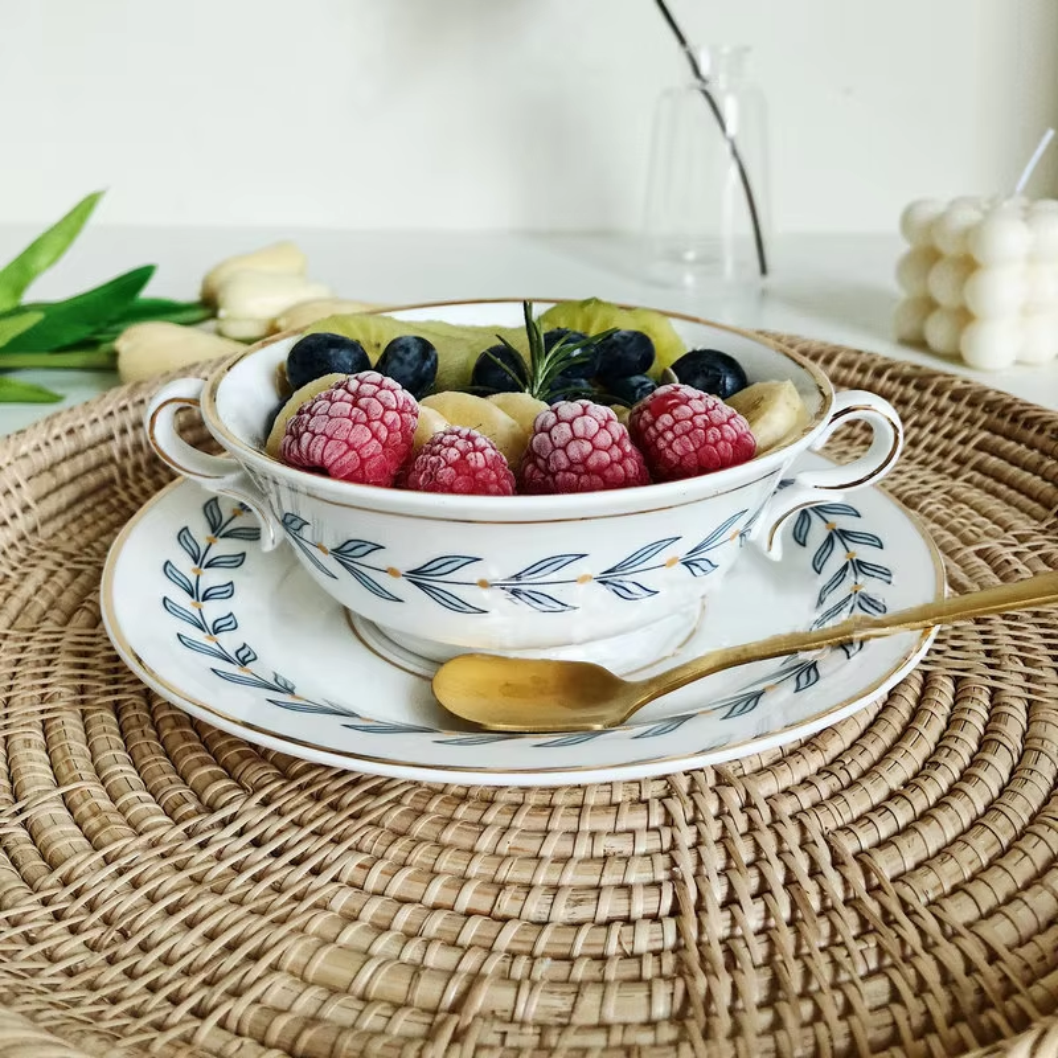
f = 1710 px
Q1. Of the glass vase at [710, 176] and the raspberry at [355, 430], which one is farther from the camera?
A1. the glass vase

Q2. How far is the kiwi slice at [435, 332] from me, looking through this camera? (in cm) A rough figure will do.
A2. 40 centimetres

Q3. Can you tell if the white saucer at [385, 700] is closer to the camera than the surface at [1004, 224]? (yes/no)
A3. yes

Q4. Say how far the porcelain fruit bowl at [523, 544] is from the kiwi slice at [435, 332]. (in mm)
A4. 105 millimetres

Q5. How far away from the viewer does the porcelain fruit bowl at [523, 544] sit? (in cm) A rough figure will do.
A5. 31 centimetres

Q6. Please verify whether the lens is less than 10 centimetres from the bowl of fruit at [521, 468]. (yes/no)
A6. no

